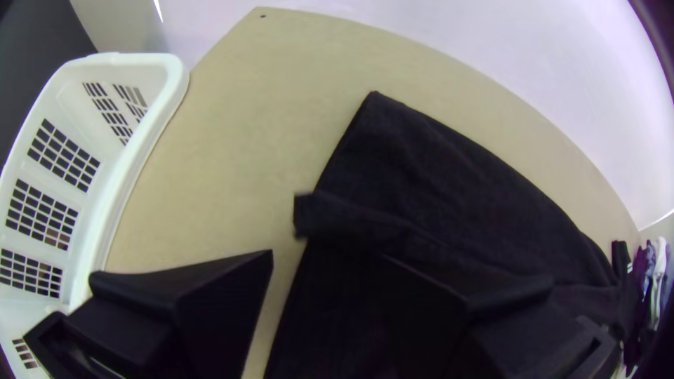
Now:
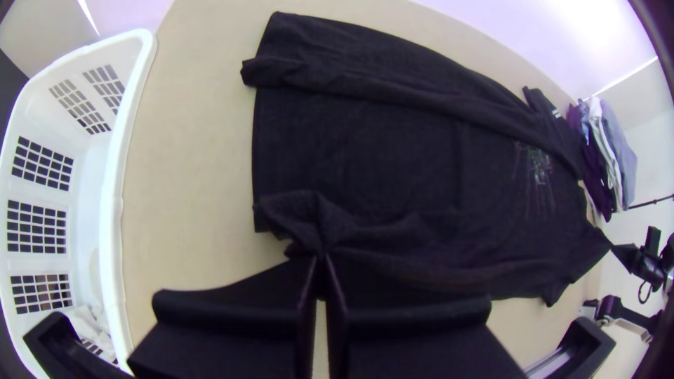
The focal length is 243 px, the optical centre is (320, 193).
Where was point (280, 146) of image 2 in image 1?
[317, 353]
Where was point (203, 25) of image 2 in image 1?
[259, 78]
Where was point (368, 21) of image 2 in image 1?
[494, 138]
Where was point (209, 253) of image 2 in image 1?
out of view
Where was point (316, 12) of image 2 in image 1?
[431, 105]
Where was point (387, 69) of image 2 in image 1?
[508, 244]
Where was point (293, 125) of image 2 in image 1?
[347, 326]
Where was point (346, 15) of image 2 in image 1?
[469, 121]
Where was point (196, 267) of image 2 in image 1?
out of view
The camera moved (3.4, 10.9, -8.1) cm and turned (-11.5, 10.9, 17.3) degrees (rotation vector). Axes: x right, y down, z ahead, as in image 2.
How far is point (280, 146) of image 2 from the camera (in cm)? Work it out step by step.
In image 1: (317, 353)
Lens distortion: too large to triangulate
Depth by eye ≈ 21.4 cm
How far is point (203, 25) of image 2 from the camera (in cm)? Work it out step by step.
In image 1: (259, 78)
Lens distortion: too large to triangulate
Depth by eye ≈ 22.7 cm
